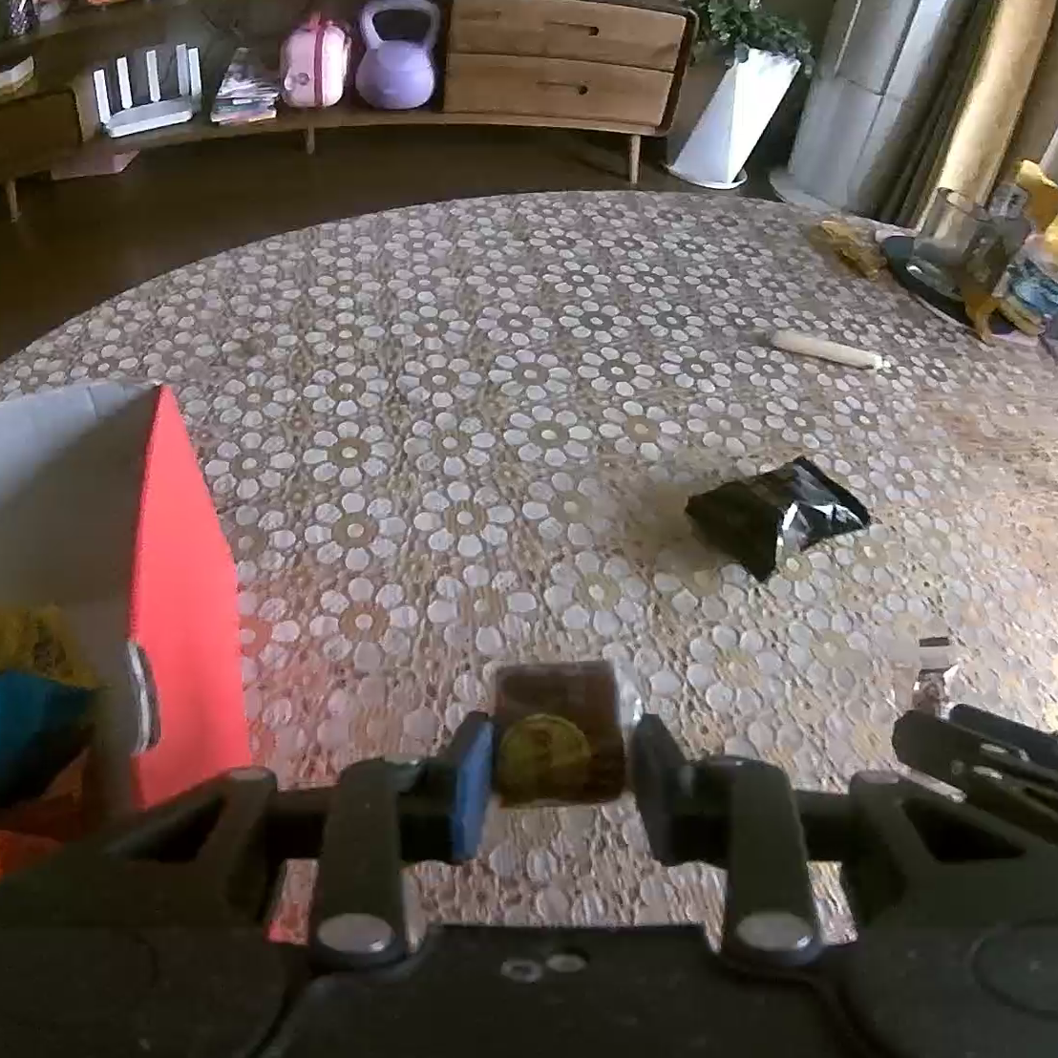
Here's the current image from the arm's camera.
<question>Suppose both were swapped for identical balls at the same spots. Which ball would appear larger, the pale wooden rolling pin or the brown square snack packet at (x=558, y=725)?</question>
<answer>The brown square snack packet.</answer>
<question>If this photo is mirrored horizontally, which side of the brown square snack packet at (x=558, y=725) will the pale wooden rolling pin be on, left or right?</question>
<answer>Left.</answer>
<question>If this photo were flipped horizontally, which side would the black foil snack bag at (x=775, y=514) be on, left or right?</question>
<answer>Left.</answer>
<question>First claim: the brown square snack packet at (x=558, y=725) is closer to the camera than the pale wooden rolling pin. Second claim: the pale wooden rolling pin is closer to the camera than the brown square snack packet at (x=558, y=725). Which should be rejected, the second claim or the first claim?</question>
<answer>The second claim.</answer>
<question>Suppose a caption reads 'the brown square snack packet at (x=558, y=725) appears on the right side of the pale wooden rolling pin'. Is the caption in error?</question>
<answer>Yes.</answer>
<question>Sliding the red-sided box at (x=188, y=600) straight sideways out of the frame, which way is the longer trip, right or left?</question>
<answer>Right.</answer>
